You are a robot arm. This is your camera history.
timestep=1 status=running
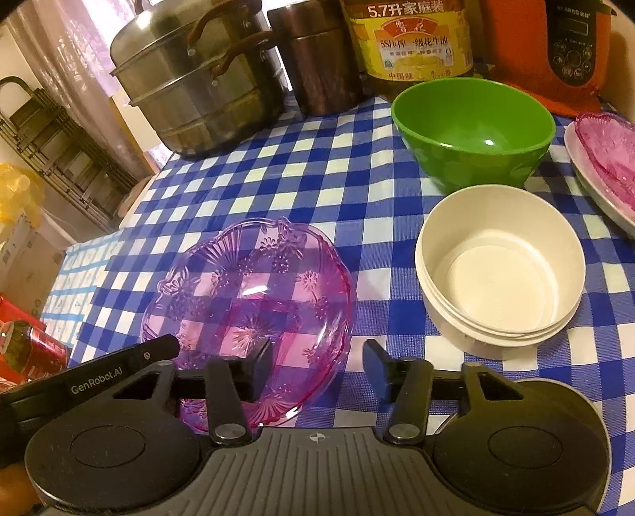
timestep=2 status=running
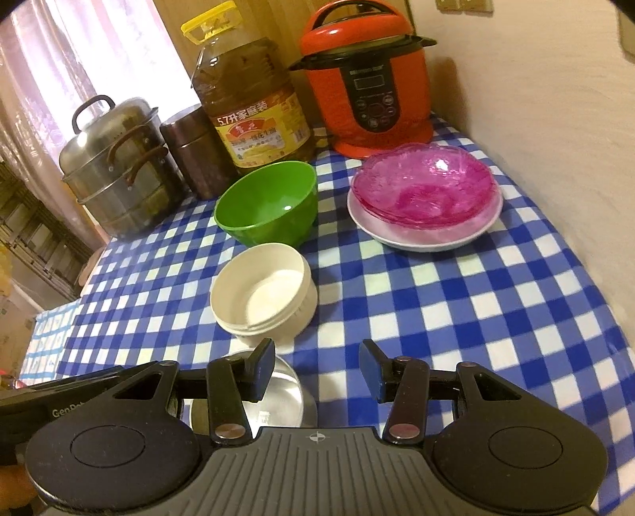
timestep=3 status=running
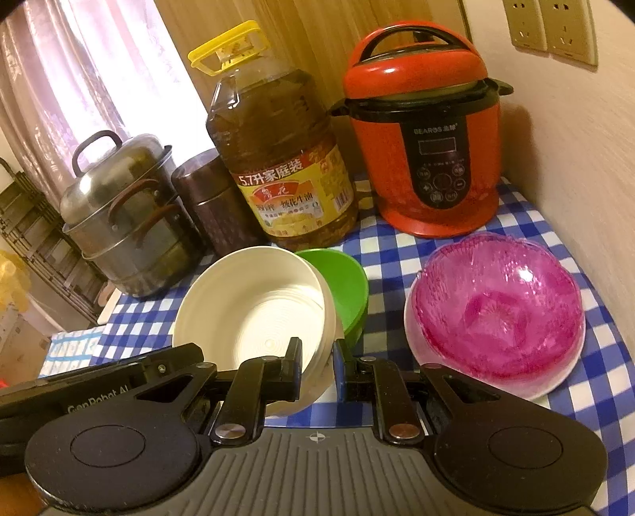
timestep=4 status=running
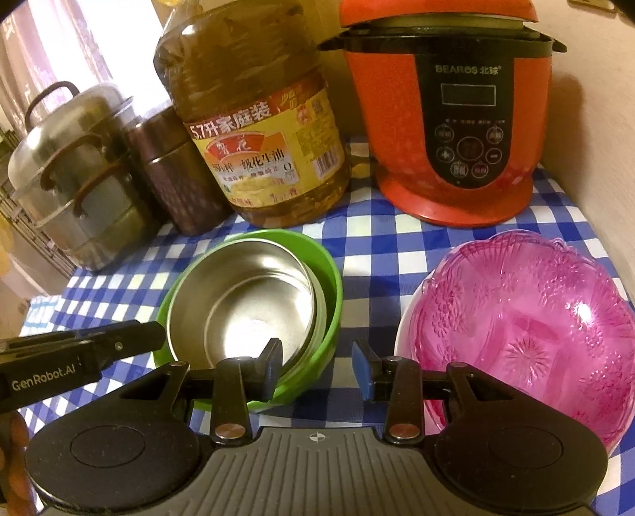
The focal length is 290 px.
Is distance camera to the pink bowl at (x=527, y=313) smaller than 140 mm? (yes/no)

no

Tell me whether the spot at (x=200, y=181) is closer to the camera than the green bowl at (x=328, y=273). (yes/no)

no

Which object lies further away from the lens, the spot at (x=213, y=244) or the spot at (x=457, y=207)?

the spot at (x=213, y=244)

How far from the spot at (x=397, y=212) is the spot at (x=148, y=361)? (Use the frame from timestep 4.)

334 mm

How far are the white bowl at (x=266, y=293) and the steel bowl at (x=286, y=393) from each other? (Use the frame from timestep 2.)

146 mm

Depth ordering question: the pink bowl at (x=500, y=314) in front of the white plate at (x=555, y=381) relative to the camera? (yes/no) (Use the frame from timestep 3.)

no

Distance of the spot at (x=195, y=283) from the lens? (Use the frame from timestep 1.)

293 mm

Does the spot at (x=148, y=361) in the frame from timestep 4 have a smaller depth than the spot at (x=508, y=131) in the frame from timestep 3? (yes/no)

yes

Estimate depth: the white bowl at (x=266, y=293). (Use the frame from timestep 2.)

367 mm

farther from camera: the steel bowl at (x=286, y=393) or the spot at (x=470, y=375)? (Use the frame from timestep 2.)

the steel bowl at (x=286, y=393)

